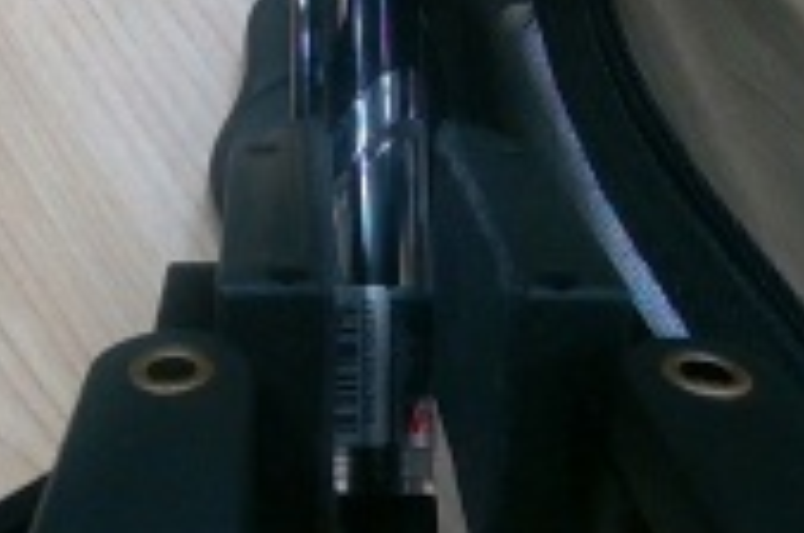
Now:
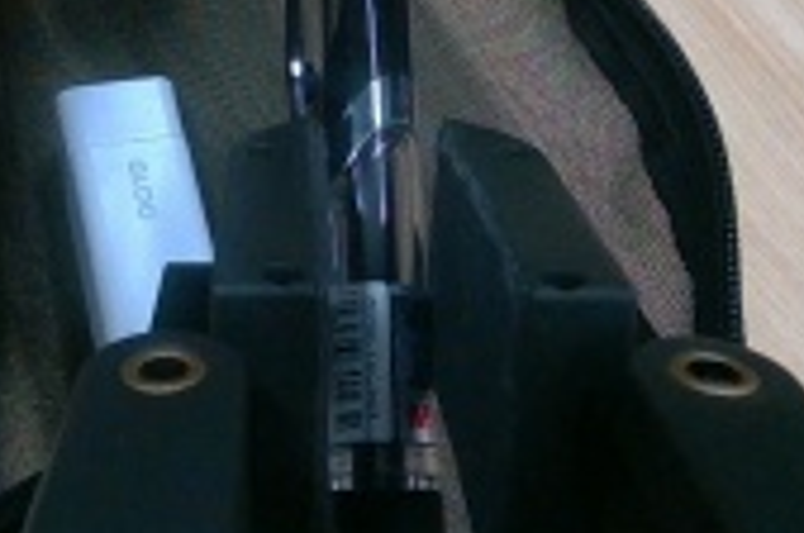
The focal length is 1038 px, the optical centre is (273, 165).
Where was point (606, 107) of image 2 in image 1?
out of view
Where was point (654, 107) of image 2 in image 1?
out of view
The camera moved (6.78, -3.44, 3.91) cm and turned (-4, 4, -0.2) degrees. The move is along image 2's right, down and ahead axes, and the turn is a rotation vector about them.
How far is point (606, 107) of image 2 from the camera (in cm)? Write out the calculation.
Match in image 1: out of view, so can't triangulate
Depth by eye ≈ 12.8 cm
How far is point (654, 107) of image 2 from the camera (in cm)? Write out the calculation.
Match in image 1: out of view, so can't triangulate
Depth by eye ≈ 12.1 cm
